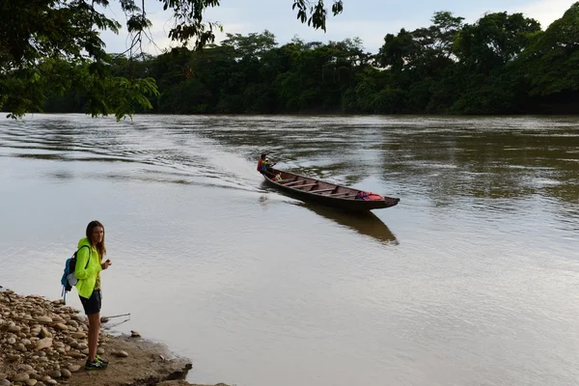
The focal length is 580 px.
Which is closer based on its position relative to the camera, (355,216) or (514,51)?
(355,216)

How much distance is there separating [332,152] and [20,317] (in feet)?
82.2

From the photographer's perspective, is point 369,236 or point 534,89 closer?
point 369,236

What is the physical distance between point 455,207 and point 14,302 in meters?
11.6

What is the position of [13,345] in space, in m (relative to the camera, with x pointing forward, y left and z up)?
(5.87, 2.79, -1.54)

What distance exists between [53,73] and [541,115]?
6443 cm

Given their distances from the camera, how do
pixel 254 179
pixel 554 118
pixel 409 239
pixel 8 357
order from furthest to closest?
pixel 554 118 > pixel 254 179 > pixel 409 239 > pixel 8 357

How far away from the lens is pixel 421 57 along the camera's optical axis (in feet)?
257

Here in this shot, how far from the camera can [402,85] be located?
7975cm

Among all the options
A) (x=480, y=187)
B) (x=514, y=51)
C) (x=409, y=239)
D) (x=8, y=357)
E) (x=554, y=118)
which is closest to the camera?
(x=8, y=357)

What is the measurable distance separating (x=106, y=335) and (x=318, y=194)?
1005 cm

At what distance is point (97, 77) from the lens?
644cm

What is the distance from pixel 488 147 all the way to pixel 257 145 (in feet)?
45.2

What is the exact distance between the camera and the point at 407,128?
158ft

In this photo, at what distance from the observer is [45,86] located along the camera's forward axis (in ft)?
25.1

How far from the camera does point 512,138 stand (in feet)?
118

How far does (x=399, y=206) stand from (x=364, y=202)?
2.19 m

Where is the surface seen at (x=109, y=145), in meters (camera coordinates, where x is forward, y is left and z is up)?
(36.56, 11.33, 3.01)

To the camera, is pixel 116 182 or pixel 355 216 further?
pixel 116 182

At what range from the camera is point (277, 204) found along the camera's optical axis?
56.5 feet

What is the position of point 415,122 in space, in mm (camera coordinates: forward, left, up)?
(58031, -12581, 7086)

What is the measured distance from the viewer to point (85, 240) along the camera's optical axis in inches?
218

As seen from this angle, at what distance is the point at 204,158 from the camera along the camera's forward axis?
2947 centimetres
